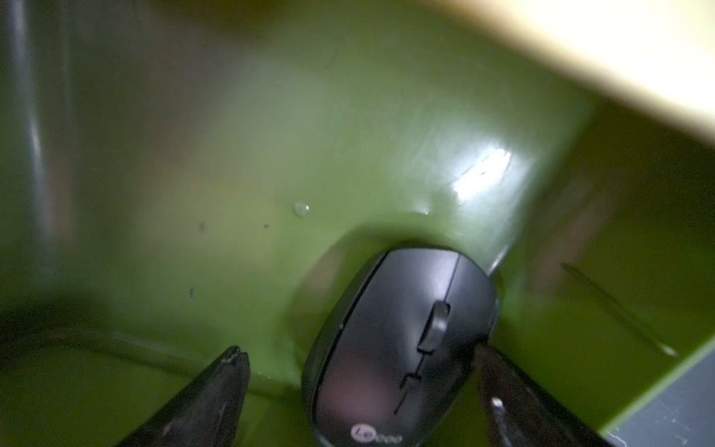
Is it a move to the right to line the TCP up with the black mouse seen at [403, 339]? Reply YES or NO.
YES
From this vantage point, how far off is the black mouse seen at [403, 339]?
The black mouse seen at [403, 339] sits about 92 mm away.
